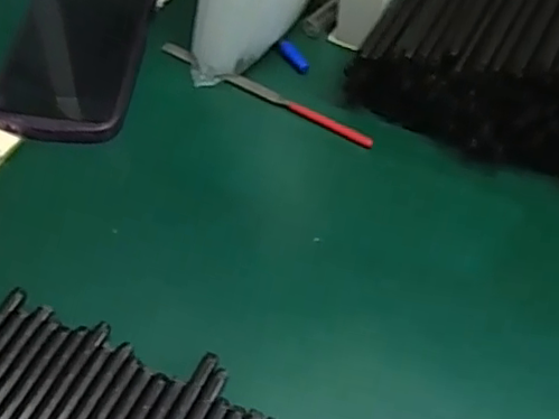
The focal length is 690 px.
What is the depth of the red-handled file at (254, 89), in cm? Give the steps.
Edge pixels: (163, 45), (372, 144)
True size ≈ 14.6 cm
Size in pixels = √((372 − 163)² + (144 − 45)²) = 231 px
Depth = focal length × true size ÷ size in pixels = 690 × 14.6 ÷ 231 = 43.6 cm
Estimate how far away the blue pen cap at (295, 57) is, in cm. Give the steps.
Edge pixels: (280, 41), (306, 73)
True size ≈ 2.7 cm
Size in pixels = √((306 − 280)² + (73 − 41)²) = 41 px
Depth = focal length × true size ÷ size in pixels = 690 × 2.7 ÷ 41 = 45.4 cm
